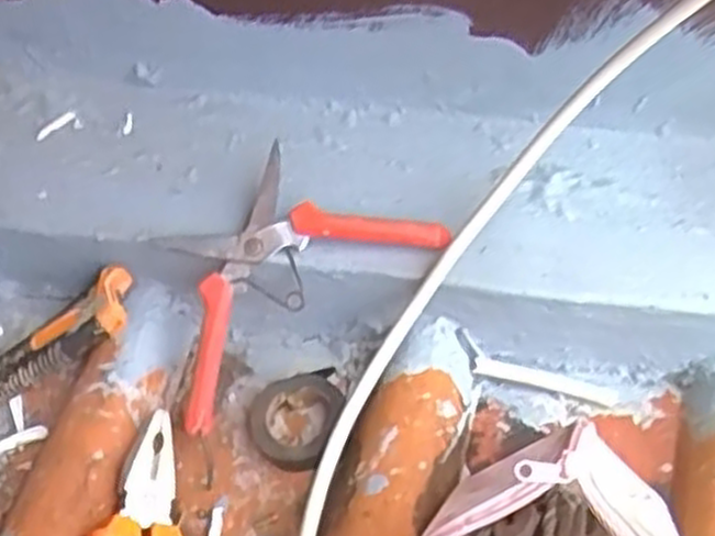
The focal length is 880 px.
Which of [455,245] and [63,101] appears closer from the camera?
[455,245]

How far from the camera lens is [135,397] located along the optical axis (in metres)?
0.529

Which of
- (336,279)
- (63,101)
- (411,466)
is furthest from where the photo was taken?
(63,101)

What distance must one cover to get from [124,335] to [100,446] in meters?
0.073

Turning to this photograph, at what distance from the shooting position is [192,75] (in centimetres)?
59.3

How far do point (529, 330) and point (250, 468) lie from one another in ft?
0.610

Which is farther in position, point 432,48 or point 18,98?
point 18,98

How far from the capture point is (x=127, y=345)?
1.786 ft

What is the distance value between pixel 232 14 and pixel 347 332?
214 mm

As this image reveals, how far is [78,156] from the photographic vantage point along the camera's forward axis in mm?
585

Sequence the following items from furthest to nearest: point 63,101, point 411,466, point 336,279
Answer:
point 63,101, point 336,279, point 411,466

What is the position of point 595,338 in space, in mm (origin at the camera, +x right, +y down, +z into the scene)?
(141, 42, 525)

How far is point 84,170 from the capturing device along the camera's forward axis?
580mm

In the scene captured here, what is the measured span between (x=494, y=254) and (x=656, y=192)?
10.5cm

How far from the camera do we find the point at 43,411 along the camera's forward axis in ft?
1.842

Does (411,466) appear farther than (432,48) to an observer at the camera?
No

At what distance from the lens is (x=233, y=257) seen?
0.525 metres

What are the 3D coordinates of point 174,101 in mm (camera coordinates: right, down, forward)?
(-127, -115, 607)

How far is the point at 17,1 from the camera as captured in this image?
1.923 ft

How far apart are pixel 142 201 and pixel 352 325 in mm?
156

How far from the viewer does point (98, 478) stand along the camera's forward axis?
1.633 ft

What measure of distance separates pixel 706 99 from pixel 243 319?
0.316m

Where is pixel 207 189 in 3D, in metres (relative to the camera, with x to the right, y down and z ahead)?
(-0.096, -0.050, 0.558)
